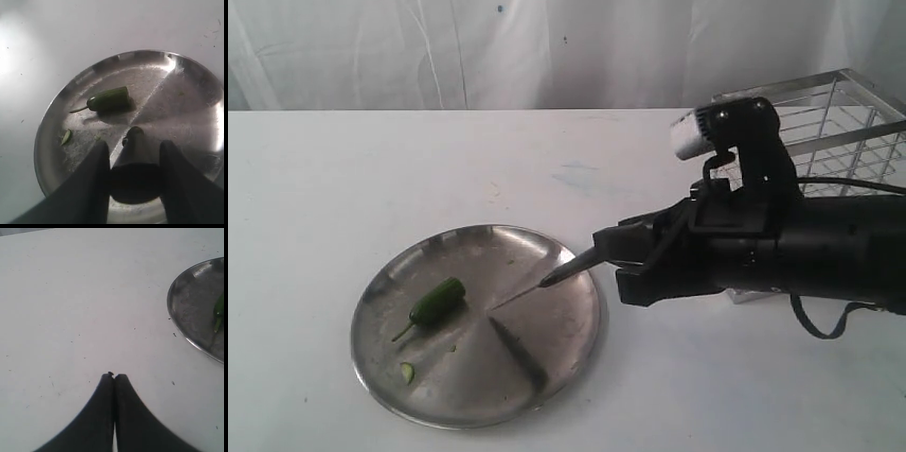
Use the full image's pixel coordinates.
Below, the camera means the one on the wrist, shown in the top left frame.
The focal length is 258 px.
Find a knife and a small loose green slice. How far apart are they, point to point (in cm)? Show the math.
Knife: pixel (136, 171), depth ≈ 10.7 cm
Small loose green slice: pixel (65, 136), depth ≈ 34.5 cm
Gap across the image ≈ 9.0 cm
Depth gap = 34.5 - 10.7 = 23.8 cm
Total distance = √(gap across the image² + depth gap²) = √(9.0² + 23.8²) = 25.4 cm
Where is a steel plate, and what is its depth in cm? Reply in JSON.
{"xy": [196, 109], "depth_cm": 32.5}
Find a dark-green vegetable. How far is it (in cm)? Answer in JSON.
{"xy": [109, 99], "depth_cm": 34.5}
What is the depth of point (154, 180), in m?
0.11
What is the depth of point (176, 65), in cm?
38.0
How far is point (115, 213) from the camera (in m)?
0.27
